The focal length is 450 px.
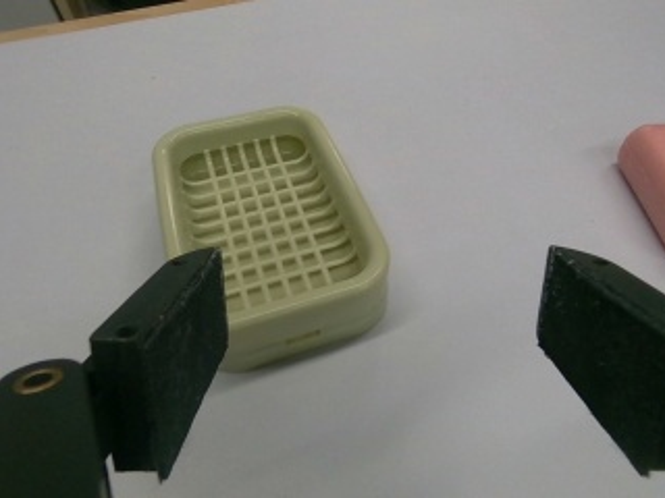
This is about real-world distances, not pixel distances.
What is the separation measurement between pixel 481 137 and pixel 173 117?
190 mm

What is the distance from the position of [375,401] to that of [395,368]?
0.64 inches

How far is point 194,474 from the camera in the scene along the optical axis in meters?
0.158

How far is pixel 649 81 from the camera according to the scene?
31.2cm

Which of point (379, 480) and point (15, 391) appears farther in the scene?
point (379, 480)

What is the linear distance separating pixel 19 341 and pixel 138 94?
177 millimetres

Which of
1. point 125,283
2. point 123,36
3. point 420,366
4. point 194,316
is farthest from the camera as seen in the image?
point 123,36

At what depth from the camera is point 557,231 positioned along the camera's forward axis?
226 millimetres

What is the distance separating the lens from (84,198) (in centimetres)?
23.9

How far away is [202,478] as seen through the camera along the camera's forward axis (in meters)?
0.157

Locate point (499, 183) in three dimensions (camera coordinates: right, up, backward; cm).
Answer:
(9.2, 3.6, -24.7)

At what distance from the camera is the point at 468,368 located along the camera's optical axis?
182 millimetres

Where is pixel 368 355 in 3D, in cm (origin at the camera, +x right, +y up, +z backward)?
(1.5, -4.4, -18.5)

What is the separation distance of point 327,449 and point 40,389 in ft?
0.394

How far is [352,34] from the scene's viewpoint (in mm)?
347

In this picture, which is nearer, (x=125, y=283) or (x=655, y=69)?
(x=125, y=283)

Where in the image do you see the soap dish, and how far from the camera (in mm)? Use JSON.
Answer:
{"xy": [269, 227], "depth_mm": 203}

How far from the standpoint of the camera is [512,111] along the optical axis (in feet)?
0.949
